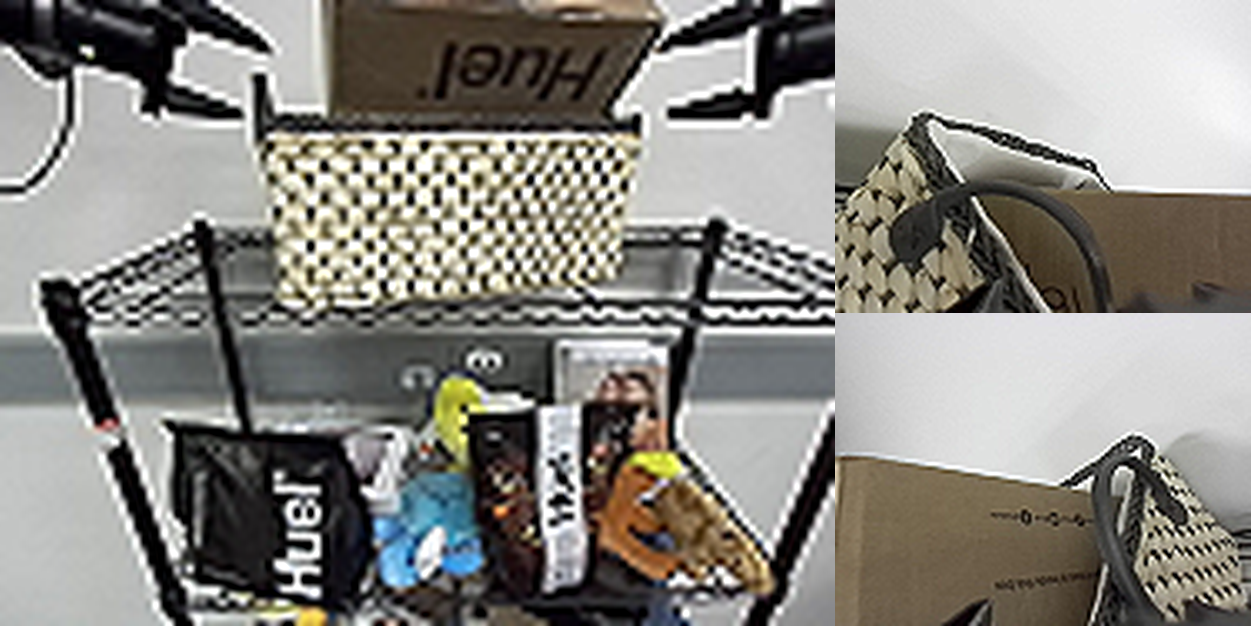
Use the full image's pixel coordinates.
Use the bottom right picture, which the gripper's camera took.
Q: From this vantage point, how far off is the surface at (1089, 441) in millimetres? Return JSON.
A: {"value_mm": 416}
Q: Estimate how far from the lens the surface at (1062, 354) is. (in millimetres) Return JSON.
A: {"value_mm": 341}
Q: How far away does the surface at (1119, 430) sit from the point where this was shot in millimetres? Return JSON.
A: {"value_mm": 369}
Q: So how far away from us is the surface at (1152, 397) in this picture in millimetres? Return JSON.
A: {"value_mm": 311}
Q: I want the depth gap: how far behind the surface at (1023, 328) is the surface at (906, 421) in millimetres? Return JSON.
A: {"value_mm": 363}
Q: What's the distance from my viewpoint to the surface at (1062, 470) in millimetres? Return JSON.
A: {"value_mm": 500}
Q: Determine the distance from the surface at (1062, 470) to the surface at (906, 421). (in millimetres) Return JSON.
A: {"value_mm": 442}
